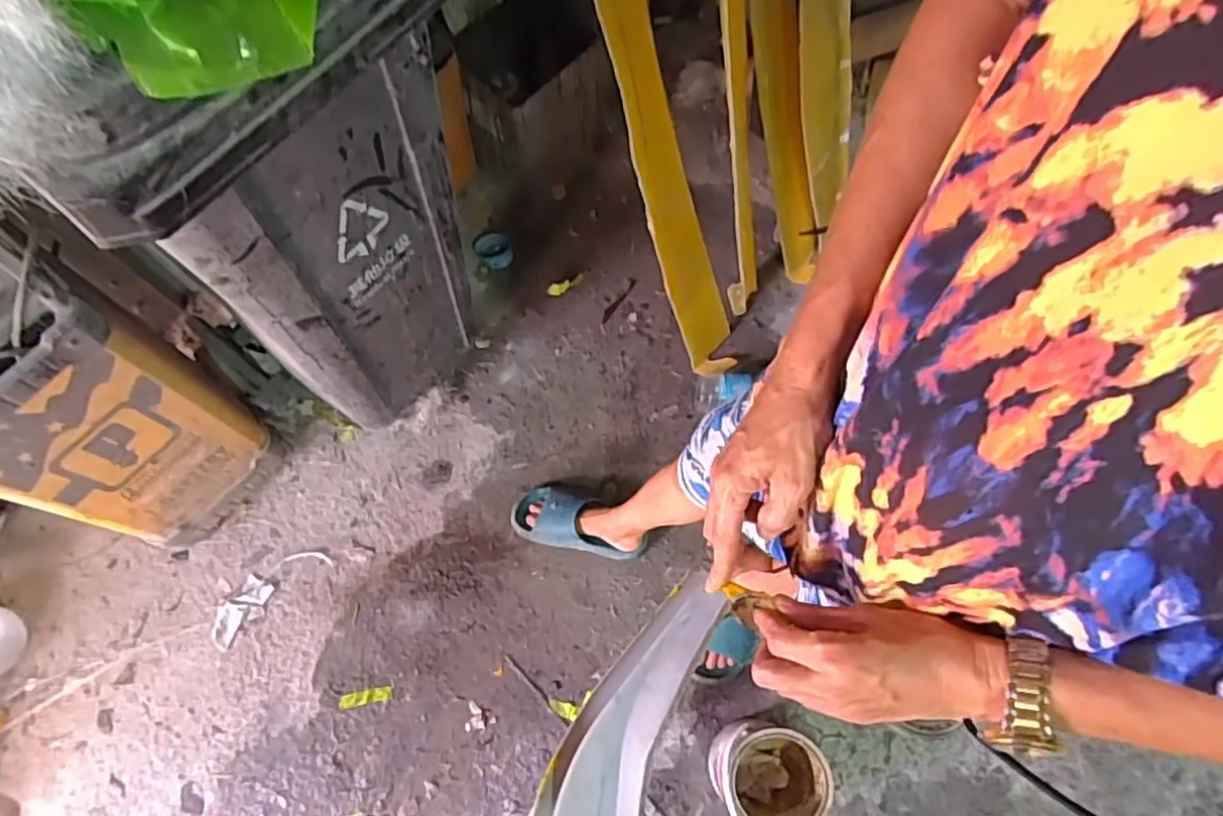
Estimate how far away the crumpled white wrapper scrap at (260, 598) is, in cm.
132.5
